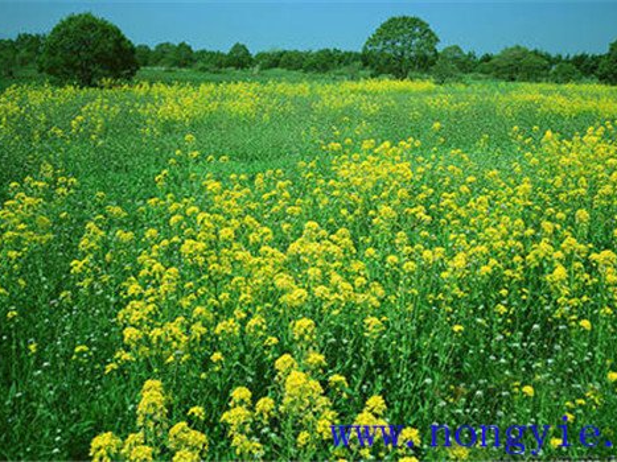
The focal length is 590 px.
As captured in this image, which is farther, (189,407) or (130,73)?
(130,73)

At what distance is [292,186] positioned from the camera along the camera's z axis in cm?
919

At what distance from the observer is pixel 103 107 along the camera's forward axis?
1625 centimetres

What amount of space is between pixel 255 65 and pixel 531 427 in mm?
47500

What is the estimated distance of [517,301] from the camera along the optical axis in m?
5.59

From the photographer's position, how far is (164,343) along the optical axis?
4.47 metres

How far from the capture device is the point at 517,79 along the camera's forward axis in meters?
46.9

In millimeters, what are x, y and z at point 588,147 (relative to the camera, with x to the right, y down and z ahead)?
(5253, -1573, 10975)

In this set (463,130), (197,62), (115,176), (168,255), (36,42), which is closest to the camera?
(168,255)

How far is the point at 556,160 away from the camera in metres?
10.3

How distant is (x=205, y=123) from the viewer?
51.3ft

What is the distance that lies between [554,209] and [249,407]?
5393 mm

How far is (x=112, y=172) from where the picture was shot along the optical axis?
417 inches

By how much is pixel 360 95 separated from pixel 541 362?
1959 centimetres

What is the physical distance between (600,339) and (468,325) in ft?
3.42

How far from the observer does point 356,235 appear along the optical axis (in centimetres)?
736

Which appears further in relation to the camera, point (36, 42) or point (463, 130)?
point (36, 42)

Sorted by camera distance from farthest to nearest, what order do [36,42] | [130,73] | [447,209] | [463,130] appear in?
[36,42] > [130,73] > [463,130] > [447,209]

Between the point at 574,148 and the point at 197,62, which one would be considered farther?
the point at 197,62

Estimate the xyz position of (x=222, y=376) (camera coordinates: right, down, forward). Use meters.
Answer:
(-0.63, 1.07, 4.33)

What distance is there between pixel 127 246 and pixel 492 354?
4.07 metres

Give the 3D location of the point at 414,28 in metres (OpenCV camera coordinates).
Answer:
(7.91, -15.17, 44.00)

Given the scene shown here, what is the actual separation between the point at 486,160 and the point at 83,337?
8.60 m
